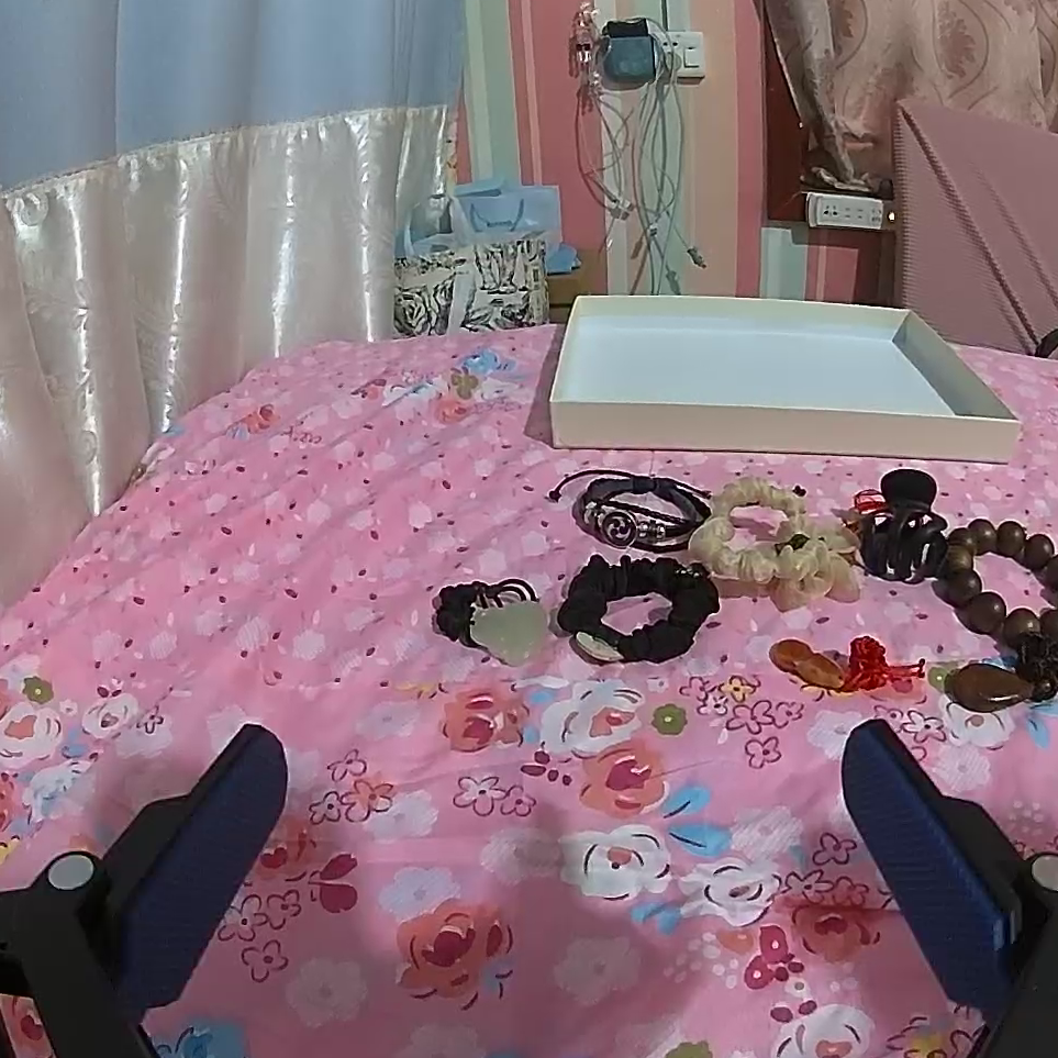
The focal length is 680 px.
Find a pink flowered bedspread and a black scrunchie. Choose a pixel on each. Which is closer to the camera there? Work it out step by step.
Pink flowered bedspread: at (563, 973), depth: about 17.4 cm
Black scrunchie: at (605, 581), depth: about 31.4 cm
Compare the depths: 17.4 < 31.4
Answer: pink flowered bedspread
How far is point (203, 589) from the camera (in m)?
0.320
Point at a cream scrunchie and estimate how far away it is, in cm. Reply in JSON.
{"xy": [808, 567], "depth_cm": 29.6}
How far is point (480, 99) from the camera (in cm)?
102.9
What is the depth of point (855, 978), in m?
0.160
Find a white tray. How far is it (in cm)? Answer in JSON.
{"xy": [655, 374], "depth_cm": 52.9}
